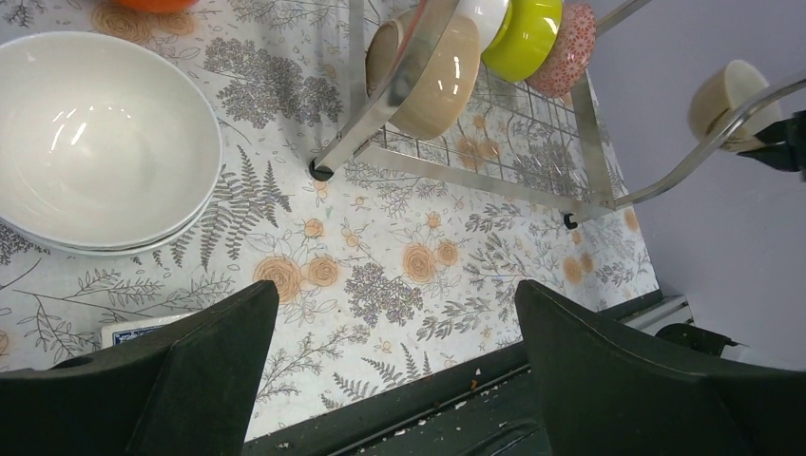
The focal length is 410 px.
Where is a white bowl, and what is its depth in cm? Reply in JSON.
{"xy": [110, 133], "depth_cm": 25.6}
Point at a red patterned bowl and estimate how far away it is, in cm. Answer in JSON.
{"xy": [555, 78], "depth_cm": 49.4}
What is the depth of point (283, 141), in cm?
37.2
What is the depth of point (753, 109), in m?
0.41
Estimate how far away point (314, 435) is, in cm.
32.2
